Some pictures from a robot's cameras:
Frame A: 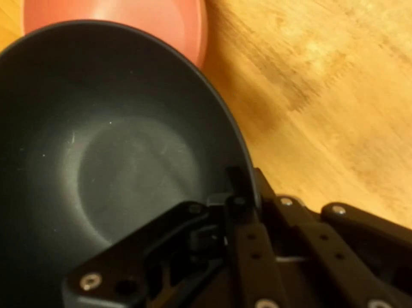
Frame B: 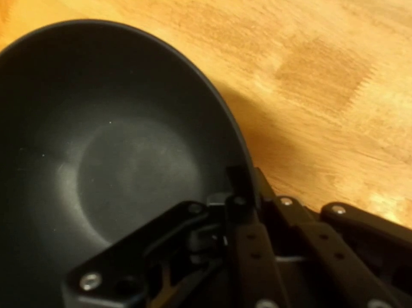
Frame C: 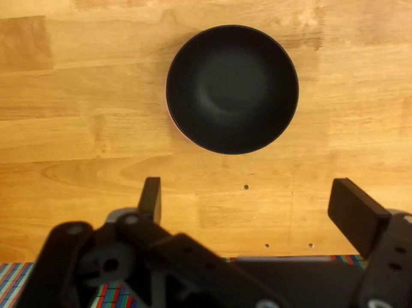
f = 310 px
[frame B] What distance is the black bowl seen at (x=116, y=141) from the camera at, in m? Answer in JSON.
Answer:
{"answer_m": 0.218}
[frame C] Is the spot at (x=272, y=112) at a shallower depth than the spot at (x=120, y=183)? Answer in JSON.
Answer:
{"answer": true}
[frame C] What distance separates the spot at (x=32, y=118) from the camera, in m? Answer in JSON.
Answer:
{"answer_m": 0.506}
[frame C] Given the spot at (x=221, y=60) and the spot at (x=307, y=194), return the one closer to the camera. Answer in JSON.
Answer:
{"answer": "spot at (x=221, y=60)"}
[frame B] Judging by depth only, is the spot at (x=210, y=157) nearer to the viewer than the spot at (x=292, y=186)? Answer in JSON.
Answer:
{"answer": true}
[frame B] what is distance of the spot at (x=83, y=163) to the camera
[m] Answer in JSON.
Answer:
{"answer_m": 0.222}
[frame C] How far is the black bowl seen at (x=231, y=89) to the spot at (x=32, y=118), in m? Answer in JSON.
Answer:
{"answer_m": 0.330}
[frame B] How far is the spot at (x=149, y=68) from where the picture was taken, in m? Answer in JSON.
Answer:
{"answer_m": 0.169}
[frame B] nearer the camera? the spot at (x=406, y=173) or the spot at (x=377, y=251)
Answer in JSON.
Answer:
{"answer": "spot at (x=377, y=251)"}
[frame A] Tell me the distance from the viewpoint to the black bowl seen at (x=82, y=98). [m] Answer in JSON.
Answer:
{"answer_m": 0.198}
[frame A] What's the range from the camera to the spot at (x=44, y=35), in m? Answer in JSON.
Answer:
{"answer_m": 0.154}
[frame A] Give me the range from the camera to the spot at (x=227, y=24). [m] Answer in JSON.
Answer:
{"answer_m": 0.276}
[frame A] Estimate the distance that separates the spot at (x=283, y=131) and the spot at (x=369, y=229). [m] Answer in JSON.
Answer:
{"answer_m": 0.179}
